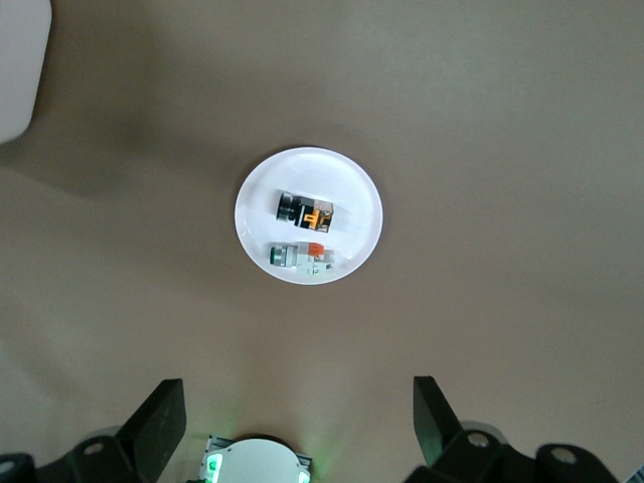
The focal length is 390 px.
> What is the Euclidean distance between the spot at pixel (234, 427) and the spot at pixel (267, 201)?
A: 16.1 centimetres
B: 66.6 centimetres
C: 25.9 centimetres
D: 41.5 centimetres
D
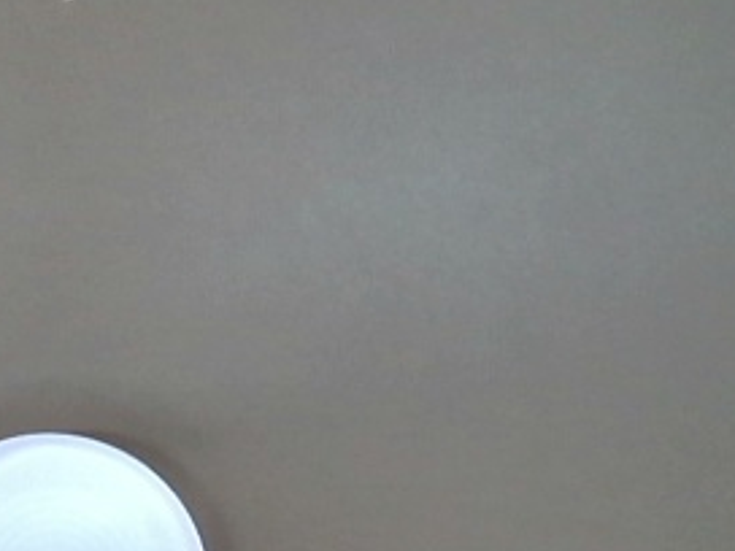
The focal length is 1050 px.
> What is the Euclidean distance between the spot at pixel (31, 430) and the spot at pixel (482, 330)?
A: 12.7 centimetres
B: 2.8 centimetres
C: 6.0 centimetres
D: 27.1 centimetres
D
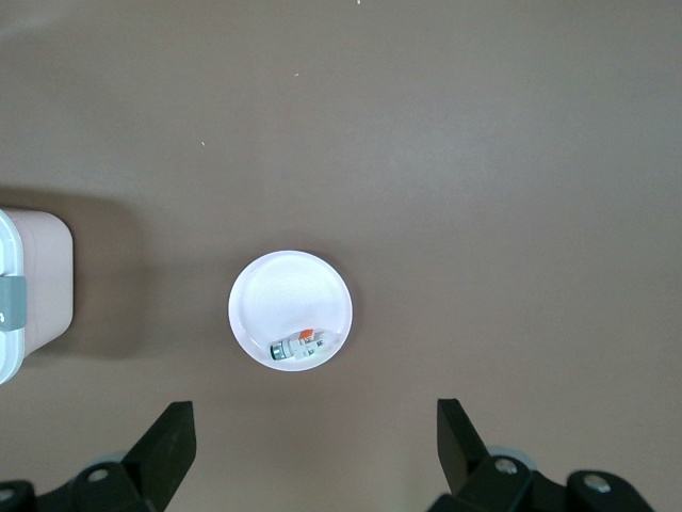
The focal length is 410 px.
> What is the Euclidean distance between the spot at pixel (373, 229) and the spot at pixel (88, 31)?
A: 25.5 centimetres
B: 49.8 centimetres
B
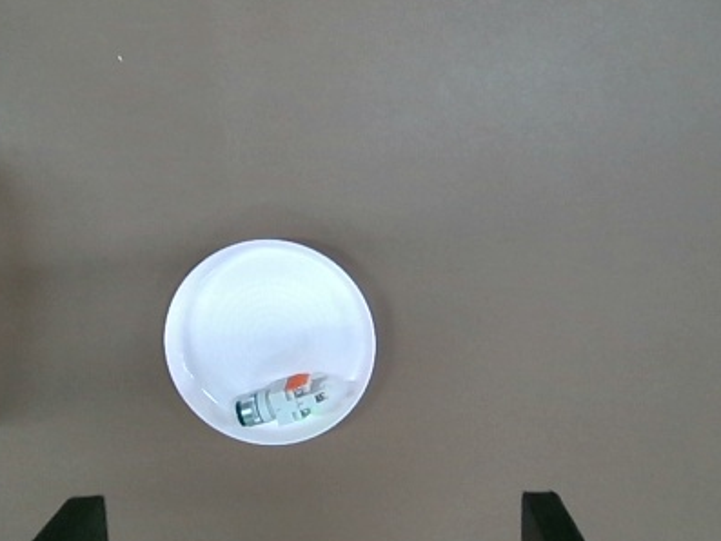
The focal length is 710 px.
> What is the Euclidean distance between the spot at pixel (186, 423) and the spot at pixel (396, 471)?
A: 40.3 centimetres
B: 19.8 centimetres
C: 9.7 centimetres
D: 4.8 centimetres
B
